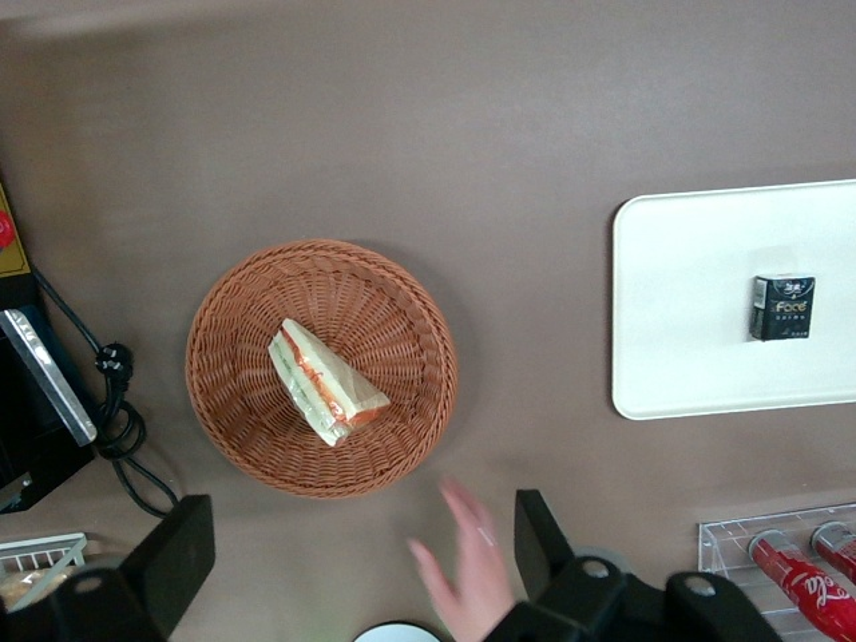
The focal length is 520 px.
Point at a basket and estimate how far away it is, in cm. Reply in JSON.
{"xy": [242, 400], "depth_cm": 60.9}
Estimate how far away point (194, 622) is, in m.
0.695
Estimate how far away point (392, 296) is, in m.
0.577
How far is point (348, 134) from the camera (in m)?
0.554
